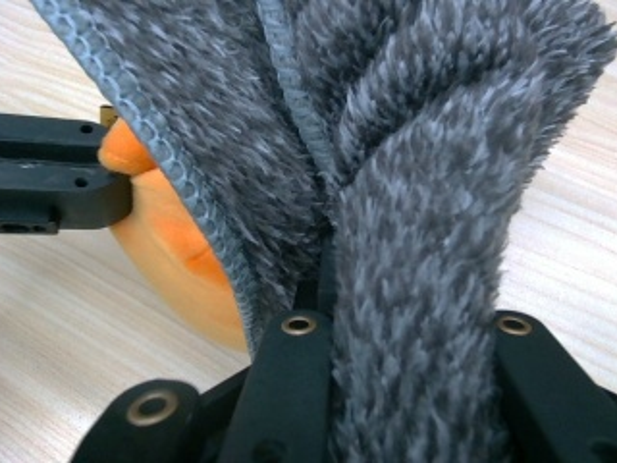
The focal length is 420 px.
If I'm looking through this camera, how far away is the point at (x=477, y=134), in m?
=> 0.072 metres
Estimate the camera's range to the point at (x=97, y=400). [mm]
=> 203 millimetres
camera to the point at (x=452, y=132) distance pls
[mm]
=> 74 millimetres
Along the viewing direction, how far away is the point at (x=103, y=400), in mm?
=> 203 millimetres
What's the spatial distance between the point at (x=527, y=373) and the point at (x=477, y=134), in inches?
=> 1.6 inches
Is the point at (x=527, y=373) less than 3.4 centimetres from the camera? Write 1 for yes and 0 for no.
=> 0
